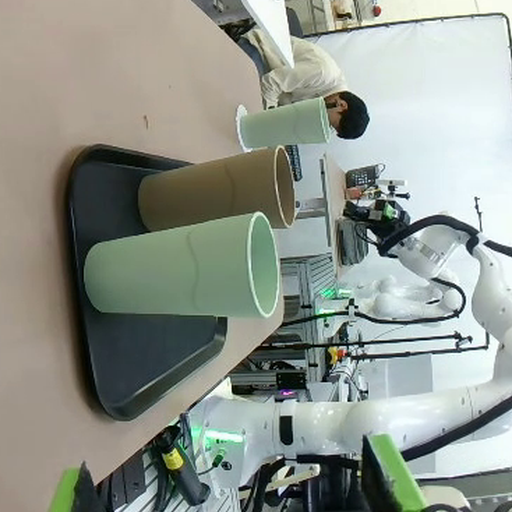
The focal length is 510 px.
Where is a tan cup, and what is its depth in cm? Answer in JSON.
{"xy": [251, 182], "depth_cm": 48.4}
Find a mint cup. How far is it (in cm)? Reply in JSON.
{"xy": [214, 268], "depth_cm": 38.5}
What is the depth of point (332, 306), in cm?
255.2
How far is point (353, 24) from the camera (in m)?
4.040
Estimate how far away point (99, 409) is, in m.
0.443
